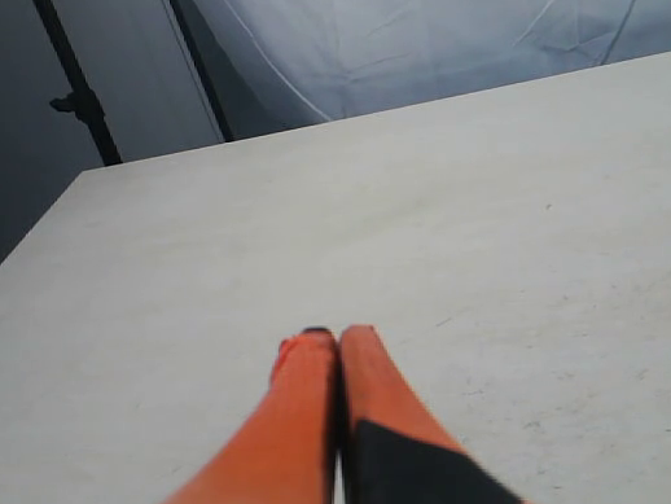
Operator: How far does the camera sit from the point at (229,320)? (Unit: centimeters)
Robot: About 46.3 cm
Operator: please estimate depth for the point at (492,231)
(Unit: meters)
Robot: About 0.477 m
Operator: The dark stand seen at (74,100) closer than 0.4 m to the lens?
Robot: Nope
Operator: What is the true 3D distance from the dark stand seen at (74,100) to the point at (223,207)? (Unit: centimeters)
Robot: About 33.2 cm
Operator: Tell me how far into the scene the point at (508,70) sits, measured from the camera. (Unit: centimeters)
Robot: About 76.9 cm
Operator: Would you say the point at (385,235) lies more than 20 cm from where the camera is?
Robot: Yep
